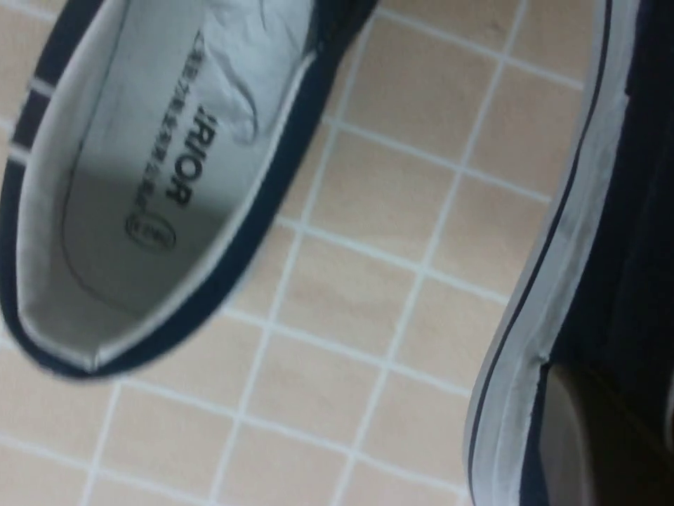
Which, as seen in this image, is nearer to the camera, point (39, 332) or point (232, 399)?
point (39, 332)

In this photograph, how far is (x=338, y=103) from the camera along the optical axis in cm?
21.9

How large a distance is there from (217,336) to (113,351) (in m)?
0.066

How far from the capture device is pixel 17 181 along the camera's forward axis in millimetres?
172

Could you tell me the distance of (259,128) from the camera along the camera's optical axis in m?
0.202

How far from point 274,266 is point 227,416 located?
0.201 ft

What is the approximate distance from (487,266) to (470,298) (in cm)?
1.3

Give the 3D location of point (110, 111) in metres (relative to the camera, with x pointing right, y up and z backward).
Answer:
(-0.071, 0.044, -0.200)

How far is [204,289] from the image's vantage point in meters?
0.176

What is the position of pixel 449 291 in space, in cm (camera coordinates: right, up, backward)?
(4.1, -1.4, -23.1)

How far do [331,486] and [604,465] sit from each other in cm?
18.1

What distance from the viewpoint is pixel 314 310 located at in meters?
0.235

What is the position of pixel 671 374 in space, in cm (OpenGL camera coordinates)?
(5.1, -1.9, -9.8)

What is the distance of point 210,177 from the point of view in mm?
208

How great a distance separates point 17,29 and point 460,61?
15.1 cm

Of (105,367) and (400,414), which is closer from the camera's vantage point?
(105,367)

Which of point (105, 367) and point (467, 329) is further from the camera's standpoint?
point (467, 329)

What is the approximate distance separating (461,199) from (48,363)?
0.463ft

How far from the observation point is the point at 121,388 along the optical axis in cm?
24.2

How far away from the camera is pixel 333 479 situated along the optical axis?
247 millimetres

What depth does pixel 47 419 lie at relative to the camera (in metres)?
0.245
